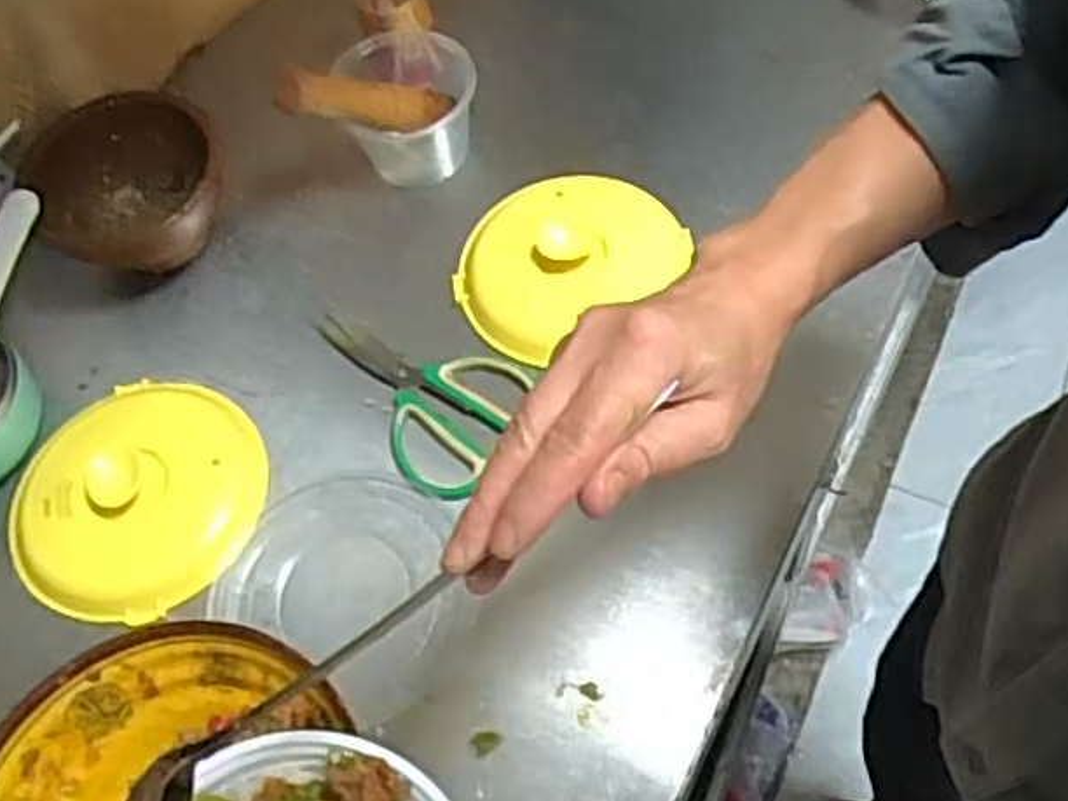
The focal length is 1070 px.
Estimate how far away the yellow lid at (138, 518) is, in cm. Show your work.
Edge pixels: (9, 504), (266, 504)
Actual span ≈ 17.6 cm
Apparent span = 266 − 9 = 257 px
Distance = focal length × actual span / apparent span = 1070 × 17.6 / 257 = 73.3 cm
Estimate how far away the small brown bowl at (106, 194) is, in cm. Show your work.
Edge pixels: (18, 178), (219, 178)
Actual span ≈ 15.8 cm
Apparent span = 219 − 18 = 201 px
Distance = focal length × actual span / apparent span = 1070 × 15.8 / 201 = 84.1 cm
